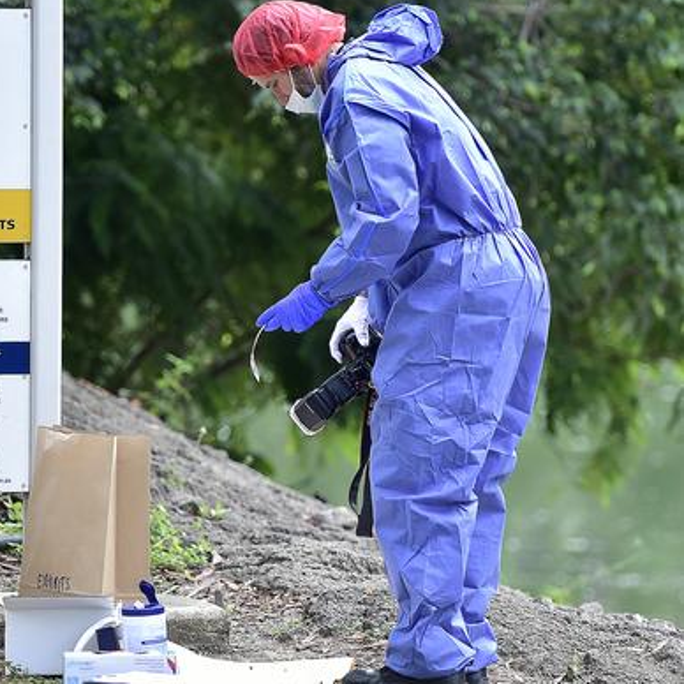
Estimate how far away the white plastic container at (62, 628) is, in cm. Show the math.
Edge pixels: (4, 615), (114, 615)
True size ≈ 27.6 cm
Size in pixels = 114 - 4 = 110 px
Focal length ≈ 4240 px
Distance from the camera = focal length · true size / size in pixels = 4240 · 27.6 / 110 = 1063.9 cm
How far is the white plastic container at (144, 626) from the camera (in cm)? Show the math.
Edge pixels: (143, 604), (143, 654)
True size ≈ 11.9 cm
Size in pixels = 654 - 604 = 50 px
Distance from the camera = focal length · true size / size in pixels = 4240 · 11.9 / 50 = 1009.1 cm
